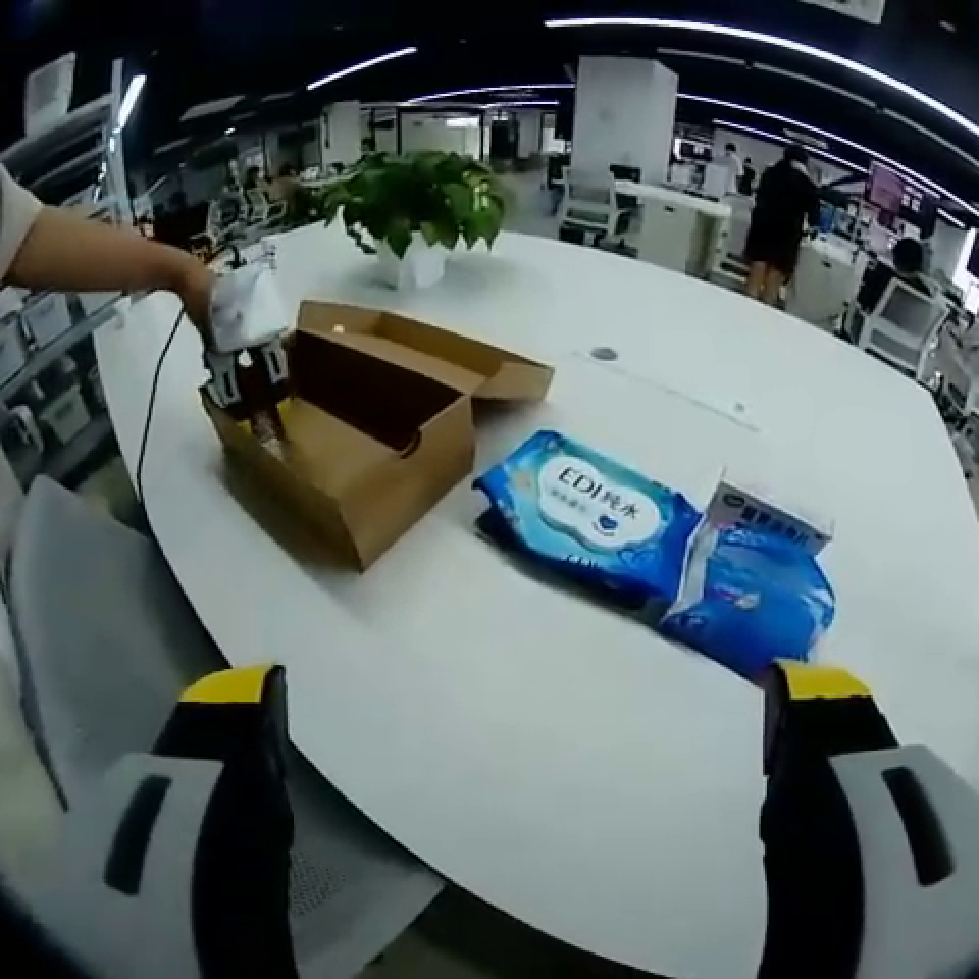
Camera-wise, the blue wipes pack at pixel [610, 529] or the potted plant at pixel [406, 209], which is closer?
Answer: The blue wipes pack is nearer the lens.
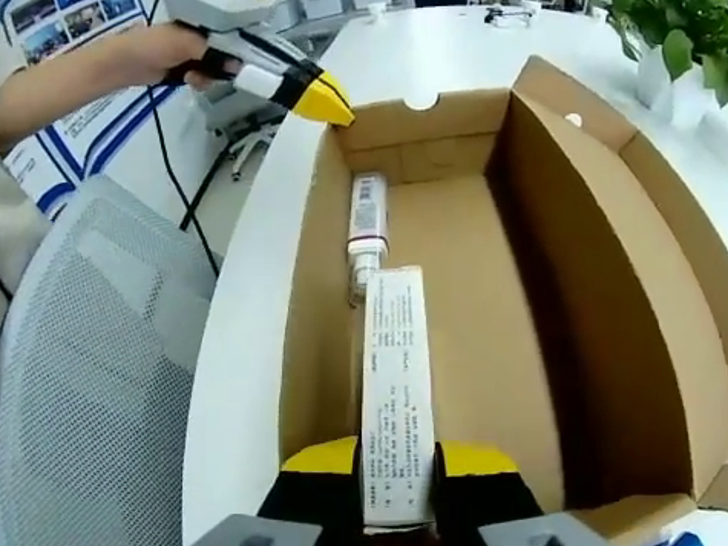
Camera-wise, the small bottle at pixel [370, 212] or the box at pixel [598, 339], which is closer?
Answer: The box is nearer the lens.
